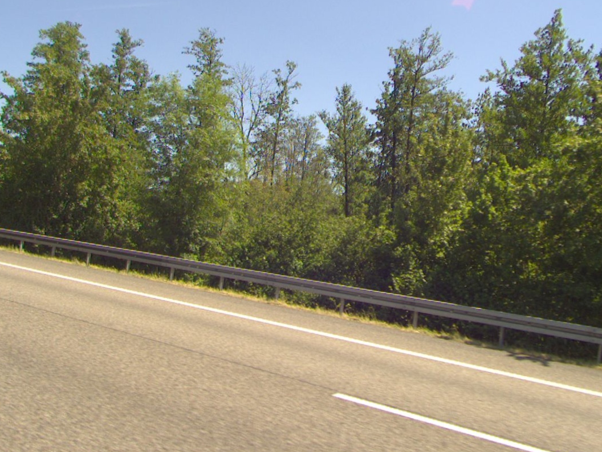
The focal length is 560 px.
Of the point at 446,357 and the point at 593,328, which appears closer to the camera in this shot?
the point at 446,357

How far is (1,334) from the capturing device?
6.86 m

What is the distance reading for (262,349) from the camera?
811 cm

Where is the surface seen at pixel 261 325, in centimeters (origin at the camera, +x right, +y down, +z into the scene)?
(-75, 182, 1065)

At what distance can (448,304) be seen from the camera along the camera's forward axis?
1513cm

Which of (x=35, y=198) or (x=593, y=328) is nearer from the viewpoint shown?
(x=593, y=328)

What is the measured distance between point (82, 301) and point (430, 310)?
7479 mm

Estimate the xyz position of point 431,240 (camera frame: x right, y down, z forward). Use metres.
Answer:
(4.07, 0.45, 17.49)

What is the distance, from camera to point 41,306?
30.7ft

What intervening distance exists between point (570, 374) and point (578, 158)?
5.76 m

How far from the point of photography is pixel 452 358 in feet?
31.4

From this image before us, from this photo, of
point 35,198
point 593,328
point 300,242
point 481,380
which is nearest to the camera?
point 481,380

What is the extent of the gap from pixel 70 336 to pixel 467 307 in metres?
10.7

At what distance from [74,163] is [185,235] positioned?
21.3ft

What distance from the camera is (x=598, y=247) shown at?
45.8ft

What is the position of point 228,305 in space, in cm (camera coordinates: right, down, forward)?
(-170, 180, 1314)

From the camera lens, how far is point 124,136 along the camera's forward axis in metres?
50.8

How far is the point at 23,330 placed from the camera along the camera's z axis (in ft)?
23.8

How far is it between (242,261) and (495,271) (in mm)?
8778

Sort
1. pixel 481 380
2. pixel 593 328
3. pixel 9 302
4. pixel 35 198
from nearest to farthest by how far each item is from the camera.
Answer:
pixel 481 380
pixel 9 302
pixel 593 328
pixel 35 198

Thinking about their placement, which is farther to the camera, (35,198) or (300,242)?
(35,198)

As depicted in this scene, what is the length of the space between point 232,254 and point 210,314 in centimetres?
949

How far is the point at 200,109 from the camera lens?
22671 millimetres
